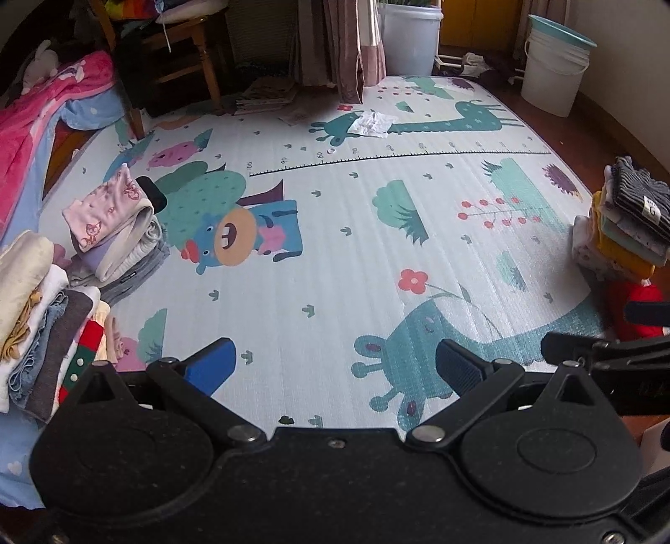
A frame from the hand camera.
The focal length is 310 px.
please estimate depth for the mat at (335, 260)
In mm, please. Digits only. 609
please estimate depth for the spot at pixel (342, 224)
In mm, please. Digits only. 665
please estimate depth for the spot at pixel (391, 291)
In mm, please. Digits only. 562
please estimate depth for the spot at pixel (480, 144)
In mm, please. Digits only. 854
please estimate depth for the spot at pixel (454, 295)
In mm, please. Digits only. 549
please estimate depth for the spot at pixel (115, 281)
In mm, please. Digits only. 532
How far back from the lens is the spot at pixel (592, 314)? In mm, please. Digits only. 498
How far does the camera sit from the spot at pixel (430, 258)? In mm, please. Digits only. 601
